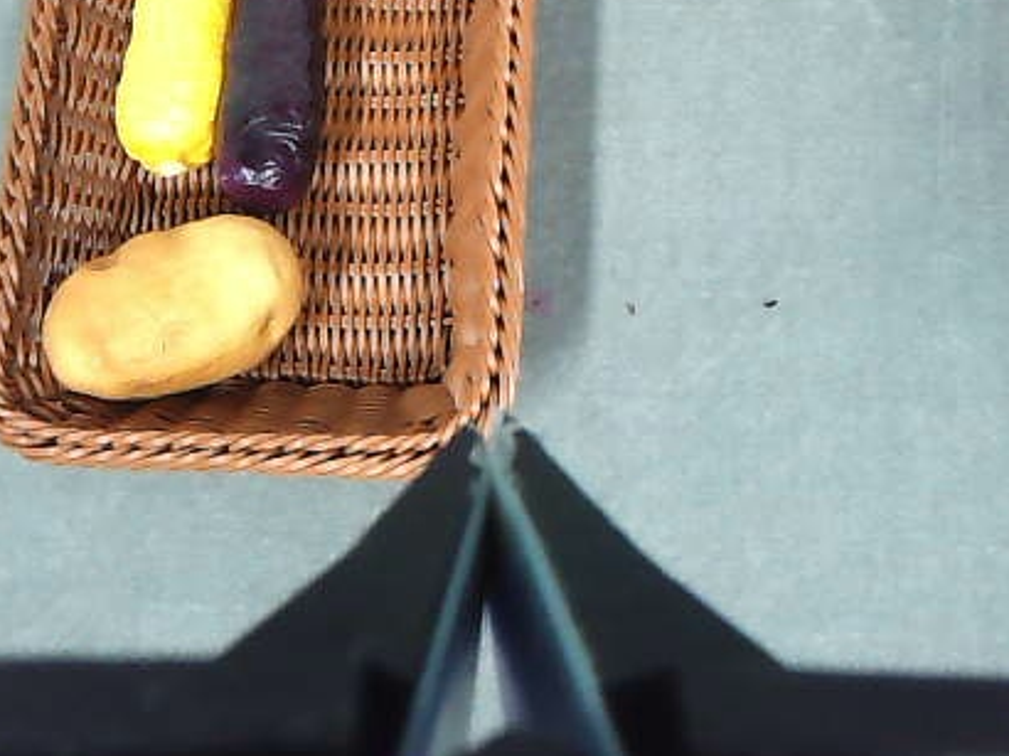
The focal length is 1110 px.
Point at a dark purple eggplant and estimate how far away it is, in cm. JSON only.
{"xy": [269, 18], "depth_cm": 42.5}
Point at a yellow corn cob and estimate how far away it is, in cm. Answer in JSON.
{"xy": [178, 16], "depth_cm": 42.8}
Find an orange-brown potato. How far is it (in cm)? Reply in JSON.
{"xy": [171, 309], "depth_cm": 38.3}
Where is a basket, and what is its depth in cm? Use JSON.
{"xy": [498, 18], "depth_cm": 40.5}
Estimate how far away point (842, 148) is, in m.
0.44
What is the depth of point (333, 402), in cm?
40.9
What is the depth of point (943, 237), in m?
0.42
